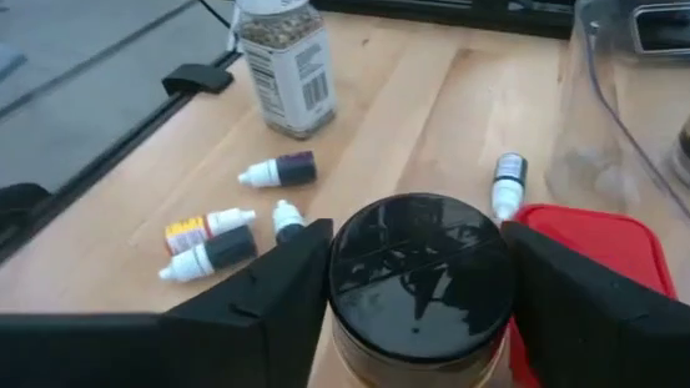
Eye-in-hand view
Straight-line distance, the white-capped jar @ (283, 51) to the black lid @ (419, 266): 7.9 inches.
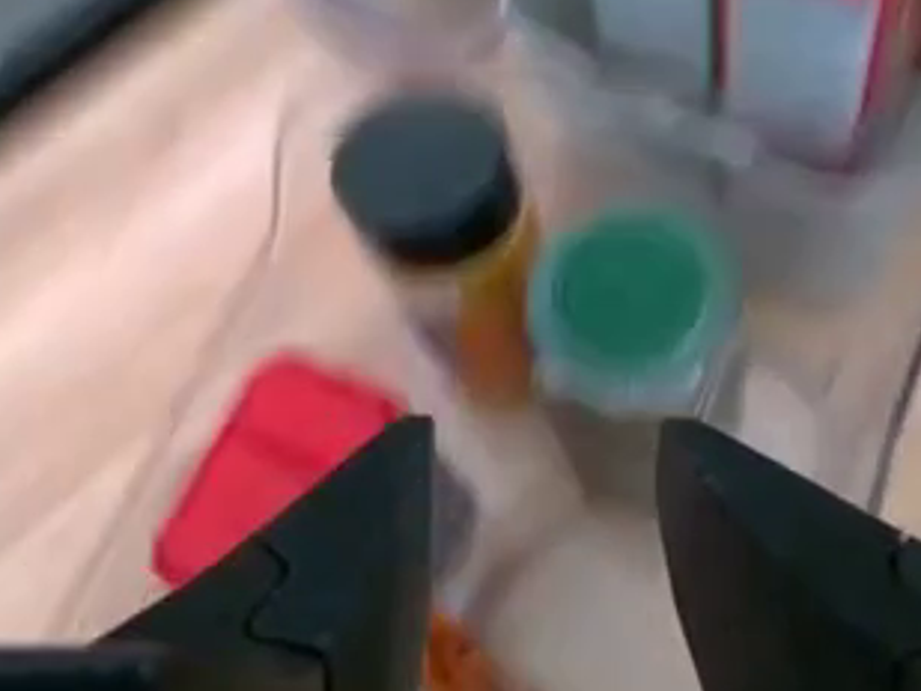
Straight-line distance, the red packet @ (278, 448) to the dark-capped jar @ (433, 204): 2.9 inches.
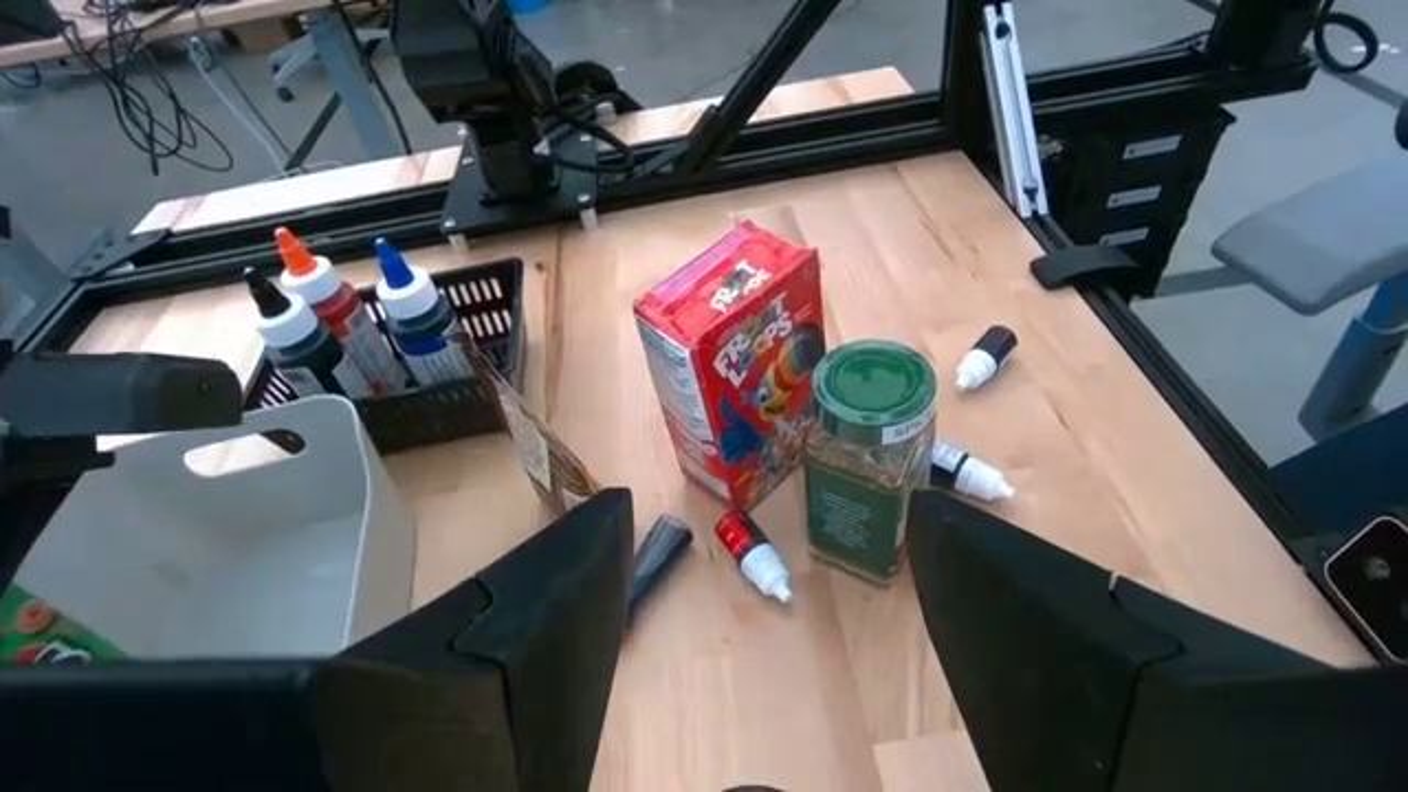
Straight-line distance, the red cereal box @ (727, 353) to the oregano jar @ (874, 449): 2.9 inches.
